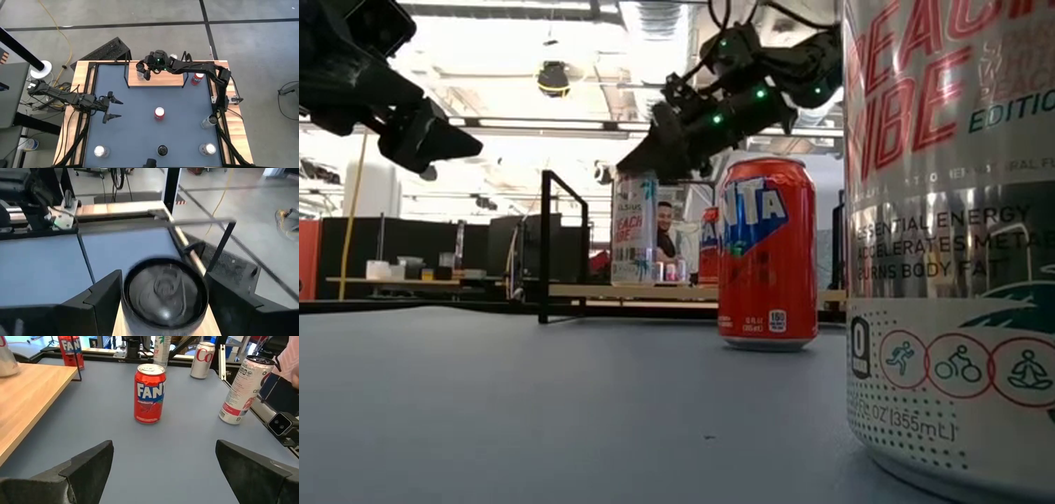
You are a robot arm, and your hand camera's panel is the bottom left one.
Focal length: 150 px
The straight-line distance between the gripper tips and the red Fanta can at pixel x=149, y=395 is 222 millimeters.
